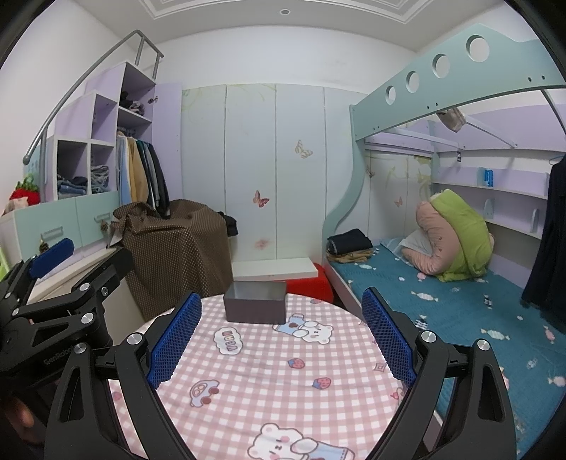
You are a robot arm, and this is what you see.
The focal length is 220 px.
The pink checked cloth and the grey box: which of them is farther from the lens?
grey box
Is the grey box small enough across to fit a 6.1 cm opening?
No.
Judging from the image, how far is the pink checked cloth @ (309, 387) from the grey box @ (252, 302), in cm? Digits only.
23.2
